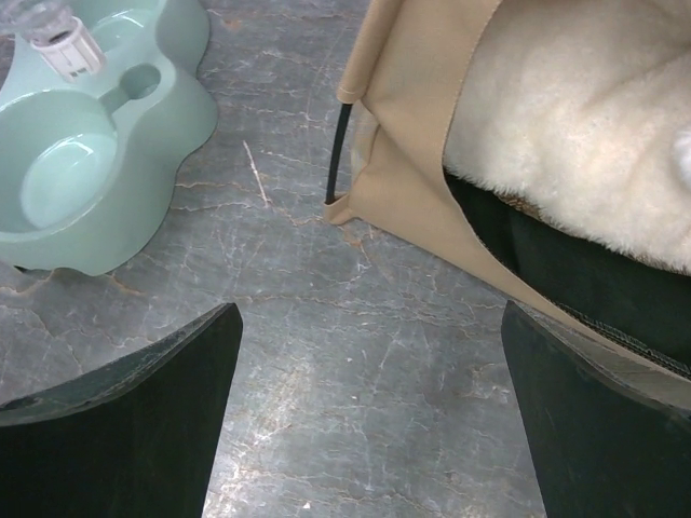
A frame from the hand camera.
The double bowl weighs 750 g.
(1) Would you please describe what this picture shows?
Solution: Two dark gripper fingers reach over a grey, marble-like floor, with a pale green double bowl at the upper left and a tan fabric enclosure holding something fluffy and cream-white at the upper right.
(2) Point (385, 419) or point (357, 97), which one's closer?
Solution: Point (357, 97), by the look of it.
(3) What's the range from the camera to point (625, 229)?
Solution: 26.7 cm, roughly.
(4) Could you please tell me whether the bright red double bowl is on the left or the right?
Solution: It's on the left, but it's pale green, not red.
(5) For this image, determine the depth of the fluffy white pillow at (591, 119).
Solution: I'd say 25.9 cm.
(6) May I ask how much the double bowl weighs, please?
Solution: 750 g
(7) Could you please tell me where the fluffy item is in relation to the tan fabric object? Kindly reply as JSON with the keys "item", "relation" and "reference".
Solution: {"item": "fluffy item", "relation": "in", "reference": "tan fabric object"}
